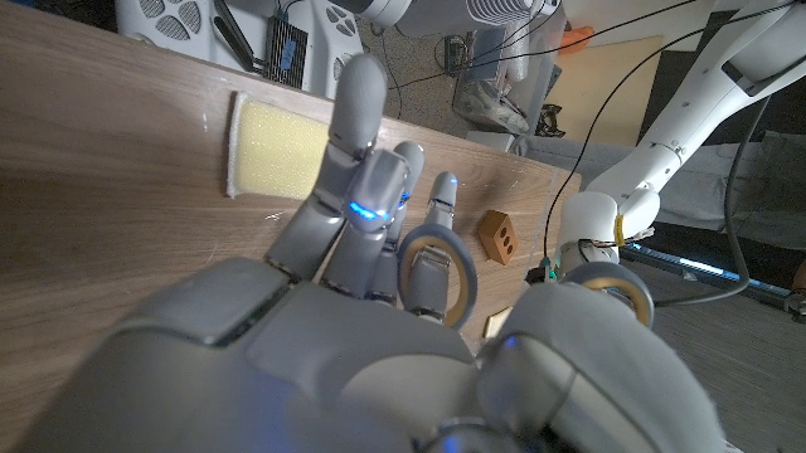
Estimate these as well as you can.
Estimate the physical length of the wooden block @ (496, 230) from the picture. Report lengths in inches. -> End to end, the wooden block @ (496, 230) spans about 4.4 inches.
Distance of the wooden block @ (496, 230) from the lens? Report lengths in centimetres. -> From where the picture was taken, the wooden block @ (496, 230) is about 52.2 centimetres away.
